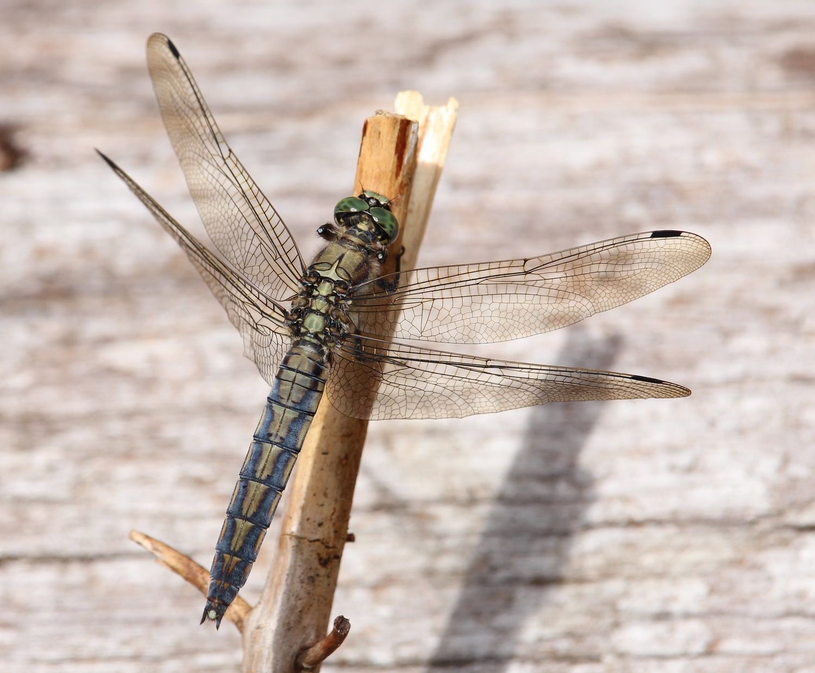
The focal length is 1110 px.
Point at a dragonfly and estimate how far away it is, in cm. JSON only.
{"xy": [373, 312], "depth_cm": 11.0}
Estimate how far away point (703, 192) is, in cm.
14.2
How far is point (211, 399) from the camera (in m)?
0.129
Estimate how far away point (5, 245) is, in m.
0.138
